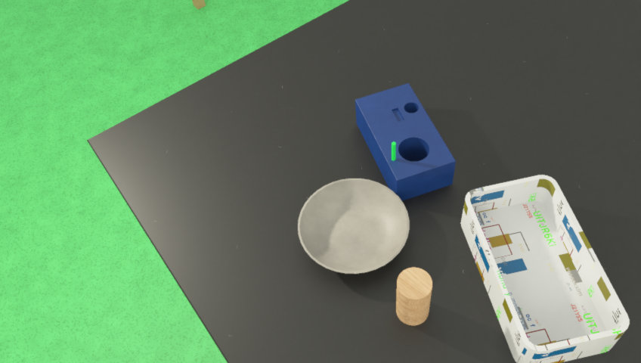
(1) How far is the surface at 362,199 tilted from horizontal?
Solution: approx. 36°
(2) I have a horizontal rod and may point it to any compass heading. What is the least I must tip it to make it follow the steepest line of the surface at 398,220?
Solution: approx. 46°
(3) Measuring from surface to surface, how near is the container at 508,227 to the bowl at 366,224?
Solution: approx. 7.9 cm
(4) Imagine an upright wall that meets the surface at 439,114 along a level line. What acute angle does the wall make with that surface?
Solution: approx. 90°
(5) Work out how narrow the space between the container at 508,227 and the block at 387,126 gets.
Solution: approx. 5.8 cm
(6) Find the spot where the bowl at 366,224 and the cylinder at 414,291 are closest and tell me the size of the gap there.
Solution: approx. 4.1 cm
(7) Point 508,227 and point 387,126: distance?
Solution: approx. 23.7 cm
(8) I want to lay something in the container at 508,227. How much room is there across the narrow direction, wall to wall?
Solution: approx. 12.1 cm
